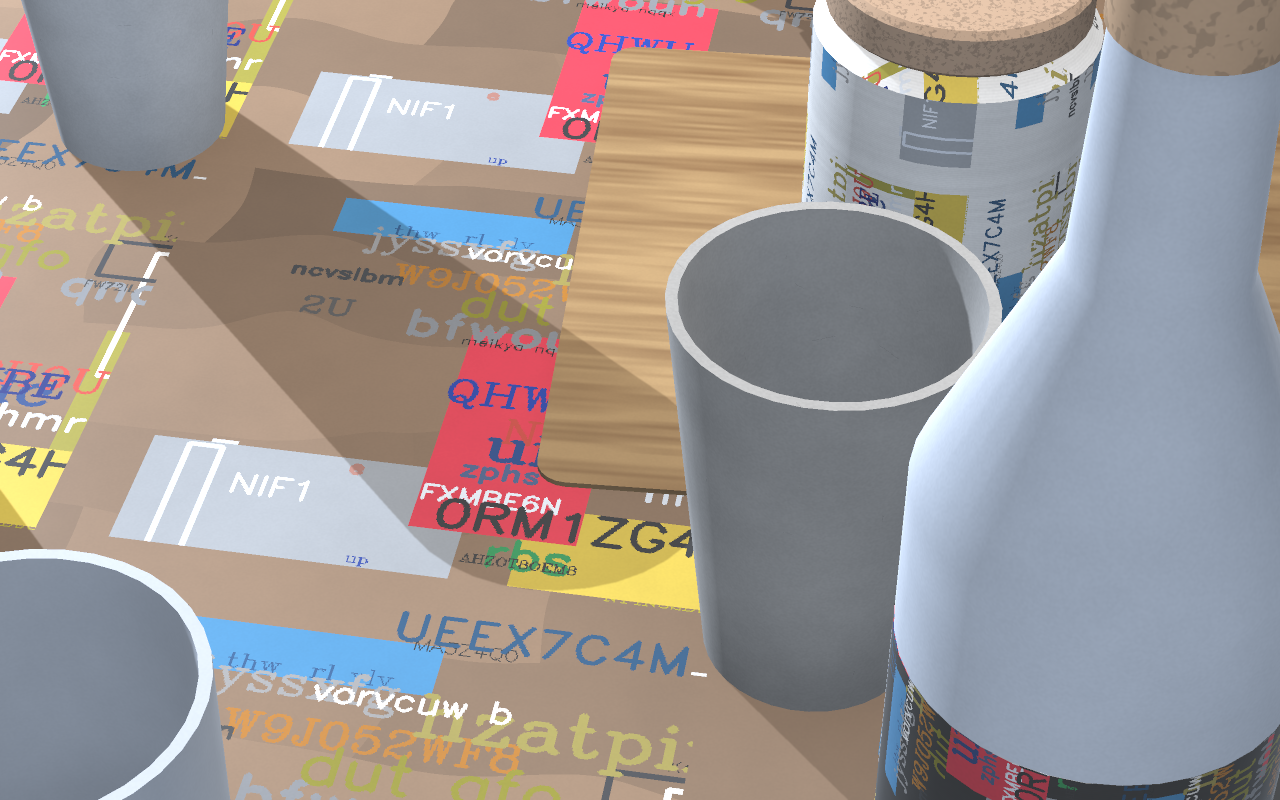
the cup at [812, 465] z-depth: 0.63 metres
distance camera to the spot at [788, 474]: 0.64 metres
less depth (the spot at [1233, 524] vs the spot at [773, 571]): The spot at [1233, 524]
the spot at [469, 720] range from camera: 0.70 metres
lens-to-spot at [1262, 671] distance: 0.48 metres
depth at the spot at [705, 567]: 0.69 metres
